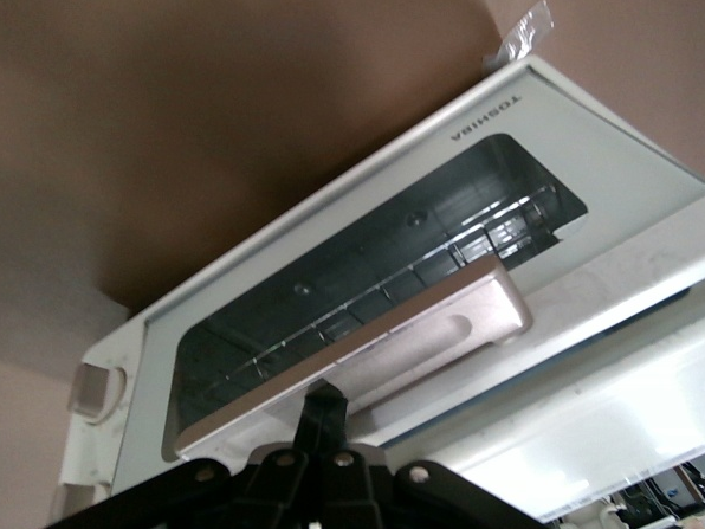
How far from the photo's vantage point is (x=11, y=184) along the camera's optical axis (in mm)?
260

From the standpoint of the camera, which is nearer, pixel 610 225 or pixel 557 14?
pixel 610 225

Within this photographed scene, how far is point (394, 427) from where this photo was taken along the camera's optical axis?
0.531 ft

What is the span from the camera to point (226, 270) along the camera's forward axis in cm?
30.0

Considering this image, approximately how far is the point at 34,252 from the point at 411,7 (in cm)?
27.8

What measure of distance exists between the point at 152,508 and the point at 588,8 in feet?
1.111

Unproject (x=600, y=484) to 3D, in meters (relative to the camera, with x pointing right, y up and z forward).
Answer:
(0.130, -0.115, 0.235)

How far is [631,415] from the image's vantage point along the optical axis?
0.174 metres

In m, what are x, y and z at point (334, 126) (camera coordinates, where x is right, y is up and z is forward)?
(-0.012, 0.088, 0.290)

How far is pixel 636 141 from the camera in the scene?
7.64 inches

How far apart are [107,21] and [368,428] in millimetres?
220

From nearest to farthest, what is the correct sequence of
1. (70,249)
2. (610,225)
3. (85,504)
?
(610,225) < (85,504) < (70,249)

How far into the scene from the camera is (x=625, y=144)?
19.6 centimetres

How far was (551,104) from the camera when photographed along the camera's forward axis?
0.759 ft

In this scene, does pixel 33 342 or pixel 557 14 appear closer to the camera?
pixel 557 14

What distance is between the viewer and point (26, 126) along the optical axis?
240 mm

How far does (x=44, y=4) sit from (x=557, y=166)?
0.805 ft

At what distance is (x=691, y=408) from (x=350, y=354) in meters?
0.148

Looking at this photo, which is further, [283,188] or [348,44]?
[283,188]

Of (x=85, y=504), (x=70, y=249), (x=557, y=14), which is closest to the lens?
(x=85, y=504)

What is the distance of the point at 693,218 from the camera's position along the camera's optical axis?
16.3 centimetres

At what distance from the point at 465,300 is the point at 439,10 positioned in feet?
0.632

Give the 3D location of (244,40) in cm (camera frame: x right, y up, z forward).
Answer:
(-5.7, 11.8, 23.9)
